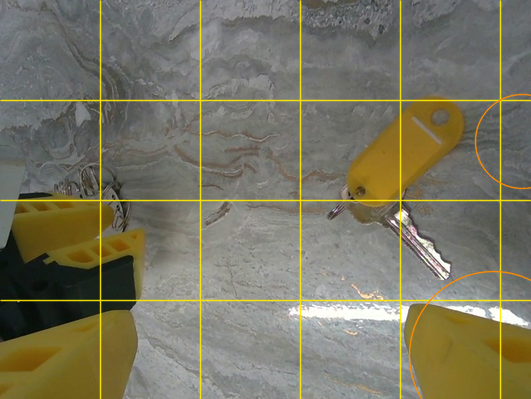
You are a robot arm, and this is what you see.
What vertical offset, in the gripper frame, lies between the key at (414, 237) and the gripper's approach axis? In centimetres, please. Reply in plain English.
Moving 0.4 cm up aligns it.

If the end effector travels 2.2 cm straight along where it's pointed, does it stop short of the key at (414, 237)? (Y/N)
Y.

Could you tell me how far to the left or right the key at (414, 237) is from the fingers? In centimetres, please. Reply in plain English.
Something like 5.8 cm right.

